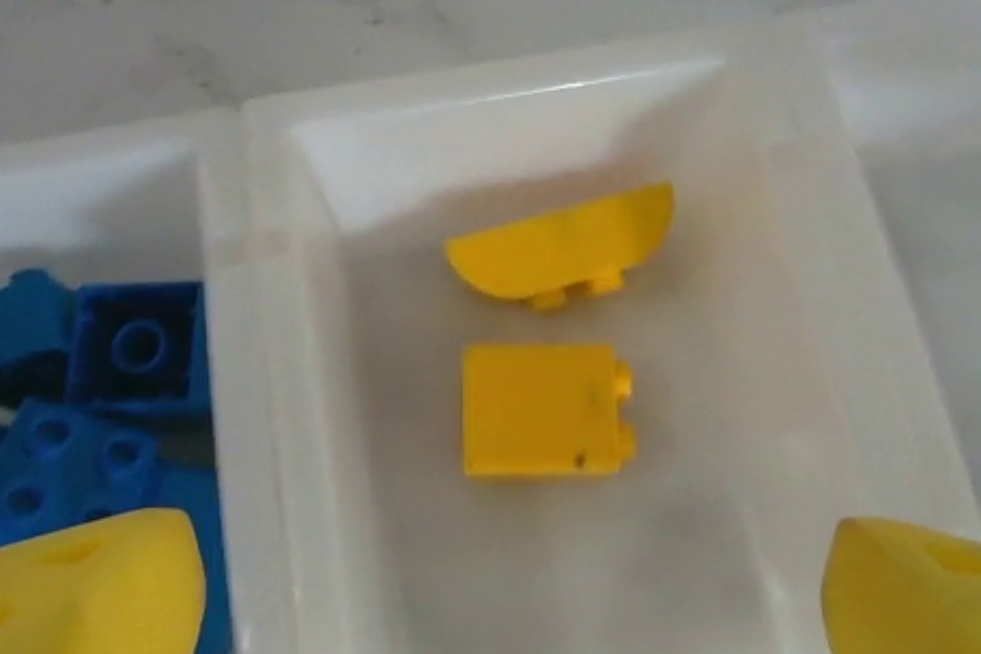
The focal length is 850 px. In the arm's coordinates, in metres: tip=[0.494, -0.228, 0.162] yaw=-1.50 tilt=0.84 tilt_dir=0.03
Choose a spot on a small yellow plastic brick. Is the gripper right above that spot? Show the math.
Small yellow plastic brick: pixel (538, 401)
Going straight down, the gripper lands at: (491, 570)
Gap right in the picture ≈ 0.011 m
Gap up in the picture ≈ 0.040 m
Picture right, in the arm's axes = (cos(yaw), sin(yaw)) = (cos(-1.50), sin(-1.50)) = (0.071, -0.997)
Picture up, in the arm's axes = (-sin(yaw), cos(yaw)) = (0.997, 0.071)
Move = gap right × picture right + gap up × picture up = 0.011 × (0.071, -0.997) + 0.040 × (0.997, 0.071) = (0.041, -0.008) m
Target = tip + move = (0.494, -0.228) + (0.041, -0.008) = (0.535, -0.236) m
Distance to move = √(0.041² + (-0.008)²) = 0.042 m
Lined up (within 0.02 m)? 0.042 ≥ 0.02, so no
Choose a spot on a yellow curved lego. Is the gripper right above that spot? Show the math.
Yellow curved lego: pixel (523, 261)
Going straight down, the gripper lands at: (491, 570)
Gap right in the picture ≈ 0.007 m
Gap up in the picture ≈ 0.078 m
Picture right, in the arm's axes = (cos(yaw), sin(yaw)) = (cos(-1.50), sin(-1.50)) = (0.071, -0.997)
Picture up, in the arm's axes = (-sin(yaw), cos(yaw)) = (0.997, 0.071)
Move = gap right × picture right + gap up × picture up = 0.007 × (0.071, -0.997) + 0.078 × (0.997, 0.071) = (0.078, -0.001) m
Target = tip + move = (0.494, -0.228) + (0.078, -0.001) = (0.572, -0.229) m
Distance to move = √(0.078² + (-0.001)²) = 0.078 m
Lined up (within 0.02 m)? 0.078 ≥ 0.02, so no
